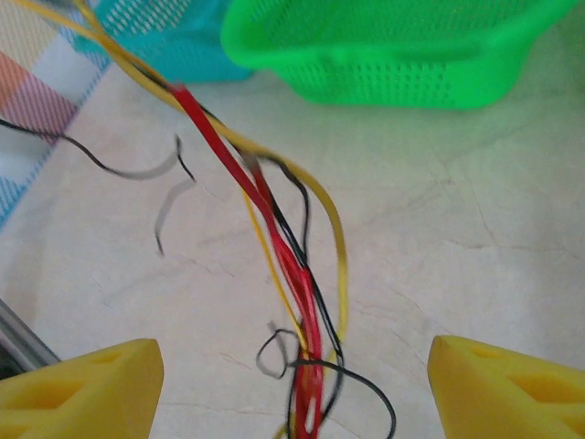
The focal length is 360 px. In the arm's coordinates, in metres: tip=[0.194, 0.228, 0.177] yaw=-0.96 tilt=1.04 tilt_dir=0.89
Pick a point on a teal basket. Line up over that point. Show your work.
Teal basket: at (174, 34)
Spot straight below the gripper: (408, 395)
Error right in the picture ≈ -0.147 m
Error up in the picture ≈ 0.311 m
Picture right, in the arm's axes = (cos(yaw), sin(yaw)) = (cos(-0.96), sin(-0.96)) = (0.574, -0.819)
Picture up, in the arm's axes = (-sin(yaw), cos(yaw)) = (0.819, 0.574)
Move = error right × picture right + error up × picture up = -0.147 × (0.574, -0.819) + 0.311 × (0.819, 0.574) = (0.170, 0.299) m
Goal = tip + move = (0.194, 0.228) + (0.170, 0.299) = (0.364, 0.527) m
Length of the move = √(0.170² + 0.299²) = 0.344 m
Lined up to begin with (within 0.02 m)? 0.344 ≥ 0.02, so no
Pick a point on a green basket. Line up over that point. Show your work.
Green basket: at (445, 54)
Spot straight below the gripper: (408, 395)
Error right in the picture ≈ 0.065 m
Error up in the picture ≈ 0.163 m
Picture right, in the arm's axes = (cos(yaw), sin(yaw)) = (cos(-0.96), sin(-0.96)) = (0.574, -0.819)
Picture up, in the arm's axes = (-sin(yaw), cos(yaw)) = (0.819, 0.574)
Move = error right × picture right + error up × picture up = 0.065 × (0.574, -0.819) + 0.163 × (0.819, 0.574) = (0.171, 0.040) m
Goal = tip + move = (0.194, 0.228) + (0.171, 0.040) = (0.365, 0.268) m
Length of the move = √(0.171² + 0.040²) = 0.176 m
Lined up to begin with (within 0.02 m)? 0.176 ≥ 0.02, so no
